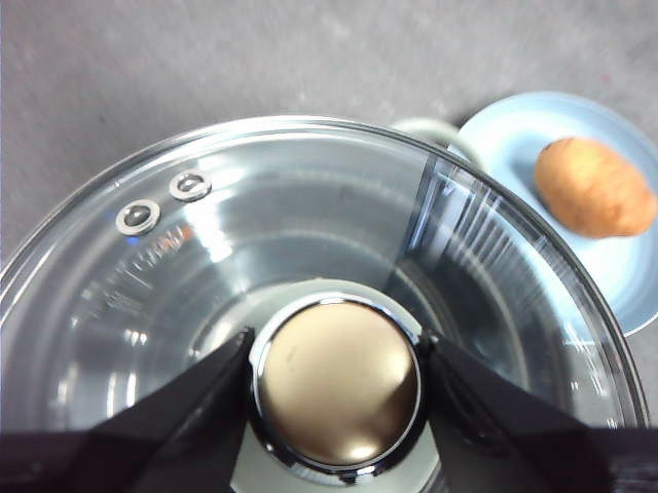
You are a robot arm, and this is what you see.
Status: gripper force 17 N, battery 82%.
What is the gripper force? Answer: 17 N
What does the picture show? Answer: A clear lid with a tan-topped round knob is seen from above on a grey surface, with a brown, potato-like object on a light blue plate at the upper right.
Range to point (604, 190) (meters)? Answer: Roughly 0.334 m.
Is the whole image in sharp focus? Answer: No, the background looks blurry while the lid is fairly sharp.
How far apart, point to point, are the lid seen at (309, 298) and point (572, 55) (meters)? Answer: Roughly 0.437 m.
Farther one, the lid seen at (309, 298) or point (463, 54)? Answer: Point (463, 54).
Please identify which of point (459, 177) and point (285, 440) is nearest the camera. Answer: Point (285, 440).
